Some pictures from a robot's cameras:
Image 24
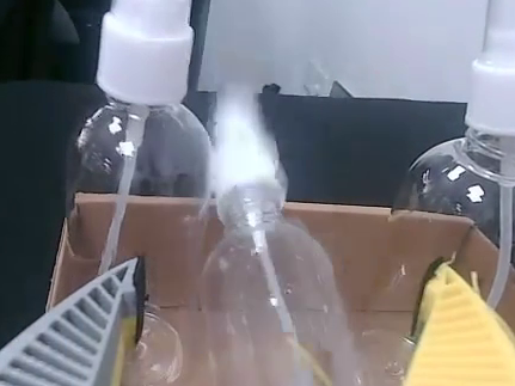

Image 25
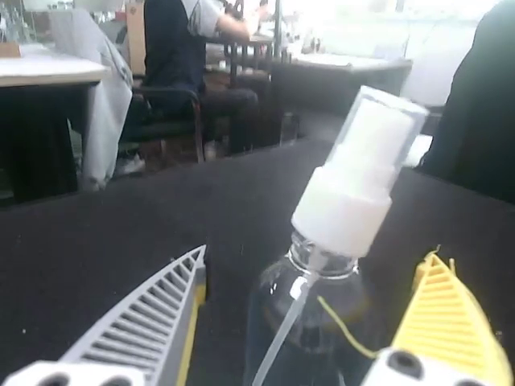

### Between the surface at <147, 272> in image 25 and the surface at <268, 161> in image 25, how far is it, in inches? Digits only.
10.2

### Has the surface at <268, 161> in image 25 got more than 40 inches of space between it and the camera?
no

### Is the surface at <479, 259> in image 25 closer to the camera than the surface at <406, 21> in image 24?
yes

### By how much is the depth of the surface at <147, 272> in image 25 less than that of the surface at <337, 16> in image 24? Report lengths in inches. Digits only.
44.1

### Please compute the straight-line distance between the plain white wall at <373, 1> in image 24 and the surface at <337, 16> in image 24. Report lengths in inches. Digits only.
5.9

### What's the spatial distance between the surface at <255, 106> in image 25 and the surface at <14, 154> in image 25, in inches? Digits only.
48.5

